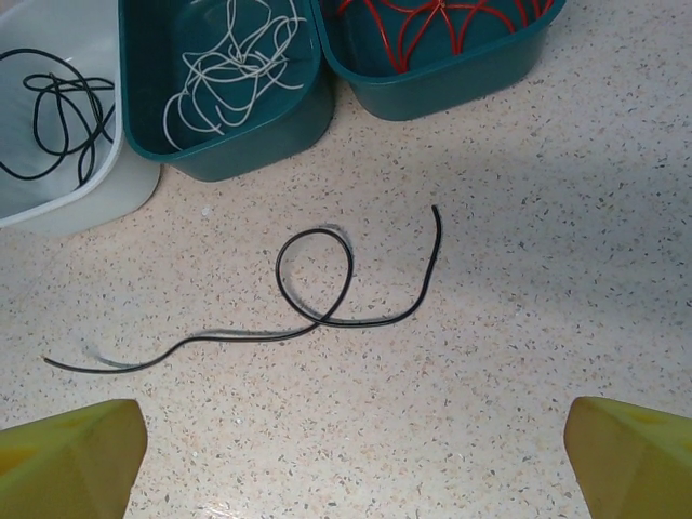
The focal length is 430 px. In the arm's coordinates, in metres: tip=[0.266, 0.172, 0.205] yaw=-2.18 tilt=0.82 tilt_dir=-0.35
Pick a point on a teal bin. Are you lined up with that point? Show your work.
Teal bin: at (287, 121)
Where the gripper would land if lowered vertically: (432, 412)
Gap right in the picture ~ -0.083 m
Gap up in the picture ~ 0.194 m
Picture right, in the arm's axes = (cos(yaw), sin(yaw)) = (cos(-2.18), sin(-2.18)) = (-0.572, -0.820)
Picture up, in the arm's axes = (-sin(yaw), cos(yaw)) = (0.820, -0.572)
Move = gap right * picture right + gap up * picture up = -0.083 * (-0.572, -0.820) + 0.194 * (0.820, -0.572) = (0.207, -0.043) m
New position = tip + move = (0.266, 0.172) + (0.207, -0.043) = (0.473, 0.129) m
Length of the move = sqrt(0.207**2 + (-0.043)**2) = 0.211 m
Lined up (within 0.02 m)? 0.211 >= 0.02, so no
